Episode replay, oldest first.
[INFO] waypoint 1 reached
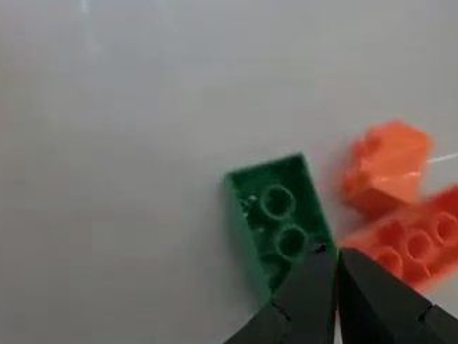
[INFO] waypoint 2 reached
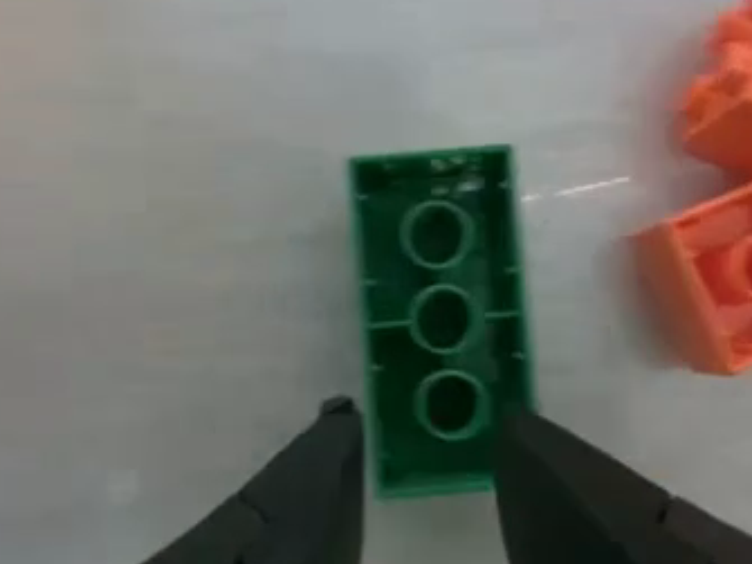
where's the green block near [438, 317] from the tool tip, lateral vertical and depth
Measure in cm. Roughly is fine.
Right 0 cm, up 1 cm, forward 2 cm.
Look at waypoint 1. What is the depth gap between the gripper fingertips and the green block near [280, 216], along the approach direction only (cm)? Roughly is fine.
6 cm.
